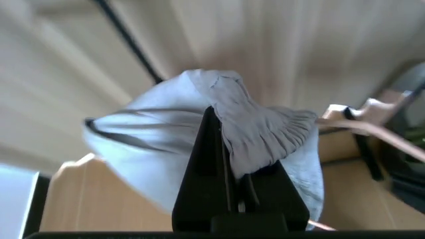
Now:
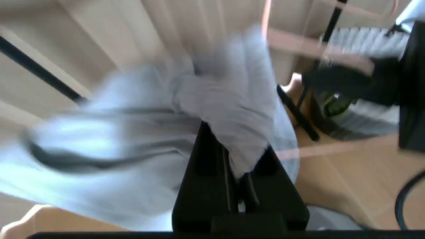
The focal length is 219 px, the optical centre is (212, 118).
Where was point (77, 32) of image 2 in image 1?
[169, 10]
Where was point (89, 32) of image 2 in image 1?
[179, 12]
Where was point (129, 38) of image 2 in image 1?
[215, 25]
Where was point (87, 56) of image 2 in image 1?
[172, 34]
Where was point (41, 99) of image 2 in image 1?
[122, 66]
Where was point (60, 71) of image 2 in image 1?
[145, 44]
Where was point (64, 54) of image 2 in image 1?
[152, 29]
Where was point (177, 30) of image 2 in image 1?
[265, 25]
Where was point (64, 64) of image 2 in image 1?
[150, 38]
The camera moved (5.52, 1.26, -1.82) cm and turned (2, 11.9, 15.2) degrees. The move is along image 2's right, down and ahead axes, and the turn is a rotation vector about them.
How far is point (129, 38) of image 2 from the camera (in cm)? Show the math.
In image 1: (215, 25)
Lens distortion: small
With the camera's turn undone = (215, 25) rotated by (-2, -11.9, -15.2) degrees = (146, 40)
Disparity in x = 146 - 129 = 17 px
Pixels from centre = 146 - 212 = -66 px
Depth = (focal length · move right - pixels from centre · move ahead) / disparity = (219 · 5.52 - (-66) · (-1.82)) / 17 = (1208.88 - 120.12) / 17 = 1088.76 / 17 = 64.0 cm
